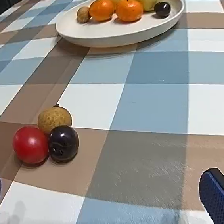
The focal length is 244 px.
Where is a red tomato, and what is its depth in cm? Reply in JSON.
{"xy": [31, 146], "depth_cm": 18.1}
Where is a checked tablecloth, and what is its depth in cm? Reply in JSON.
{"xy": [168, 75], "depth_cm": 24.6}
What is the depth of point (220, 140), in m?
0.170
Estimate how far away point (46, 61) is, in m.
0.332
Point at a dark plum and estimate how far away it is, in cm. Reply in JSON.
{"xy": [63, 144], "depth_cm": 17.9}
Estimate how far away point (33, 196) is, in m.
0.171
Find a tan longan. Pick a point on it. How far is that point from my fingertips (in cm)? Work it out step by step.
Where the fingertips would meet: pixel (101, 170), depth ≈ 12.9 cm
Tan longan: pixel (53, 119), depth ≈ 19.7 cm
Forward = object depth - fingertip depth = 19.7 - 12.9 = 6.8 cm
Right of the fingertips ≈ -3.9 cm
Down from the fingertips ≈ -2.3 cm
Distance = √(forward² + right² + down²) = √(6.8² + (-3.9)² + (-2.3)²) = 8.2 cm
